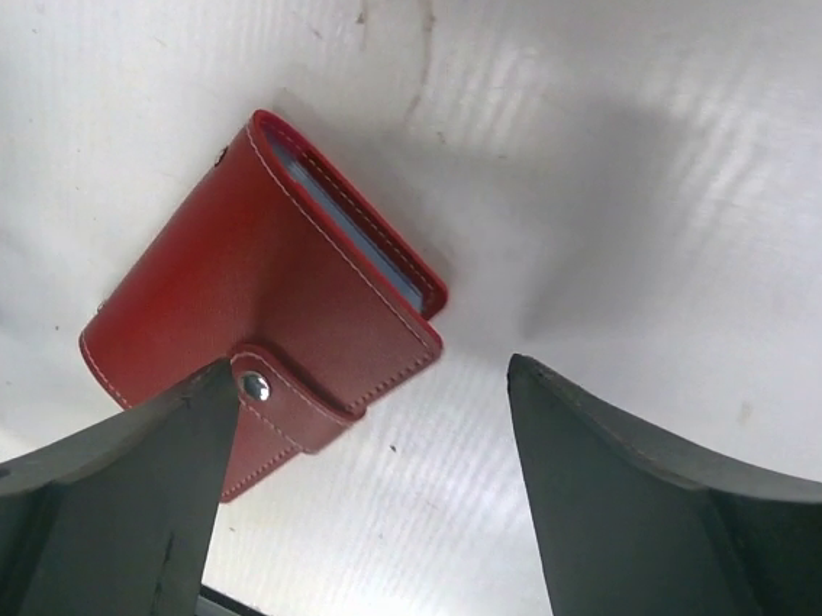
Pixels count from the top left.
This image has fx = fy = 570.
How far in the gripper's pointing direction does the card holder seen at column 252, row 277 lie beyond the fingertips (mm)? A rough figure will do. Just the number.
20
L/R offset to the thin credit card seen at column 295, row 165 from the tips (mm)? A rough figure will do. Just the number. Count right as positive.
-20
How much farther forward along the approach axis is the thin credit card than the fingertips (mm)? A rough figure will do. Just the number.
39
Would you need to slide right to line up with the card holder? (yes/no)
No.
